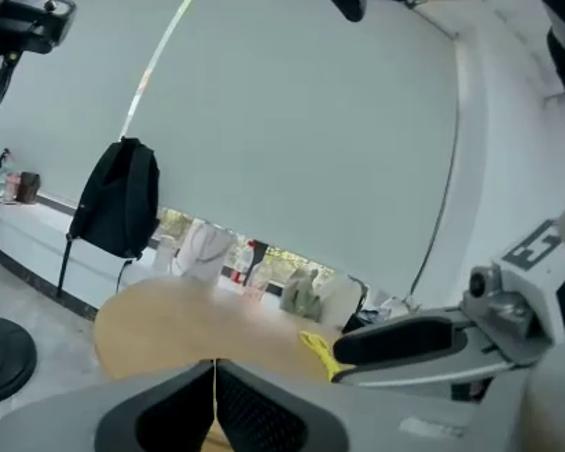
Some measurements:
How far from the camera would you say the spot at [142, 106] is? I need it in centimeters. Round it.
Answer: 84 centimetres.
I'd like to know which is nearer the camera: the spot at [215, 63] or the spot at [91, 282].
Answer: The spot at [91, 282].
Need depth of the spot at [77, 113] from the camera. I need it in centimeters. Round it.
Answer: 77 centimetres.
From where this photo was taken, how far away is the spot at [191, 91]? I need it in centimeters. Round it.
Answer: 89 centimetres.
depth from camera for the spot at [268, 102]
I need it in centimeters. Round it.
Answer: 96 centimetres.
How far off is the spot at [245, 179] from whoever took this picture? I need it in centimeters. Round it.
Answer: 95 centimetres.
